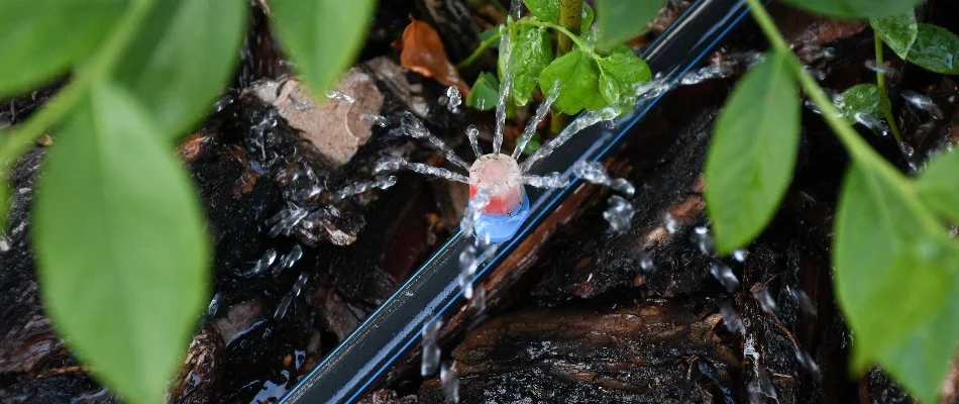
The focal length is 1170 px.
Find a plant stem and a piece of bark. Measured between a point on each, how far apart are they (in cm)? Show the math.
Plant stem: pixel (885, 92), depth ≈ 37.6 cm
Piece of bark: pixel (327, 114), depth ≈ 38.9 cm
Gap in the image plane ≈ 18.0 cm
Depth gap = 38.9 − 37.6 = 1.3 cm
Distance = √(gap in the image plane² + depth gap²) = √(18.0² + 1.3²) = 18.0 cm
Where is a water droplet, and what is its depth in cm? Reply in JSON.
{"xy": [430, 347], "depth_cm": 37.6}
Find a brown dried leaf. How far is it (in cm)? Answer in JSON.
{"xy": [429, 56], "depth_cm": 41.4}
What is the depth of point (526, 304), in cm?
39.2
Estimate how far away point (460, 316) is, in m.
0.383
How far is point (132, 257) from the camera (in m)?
0.202
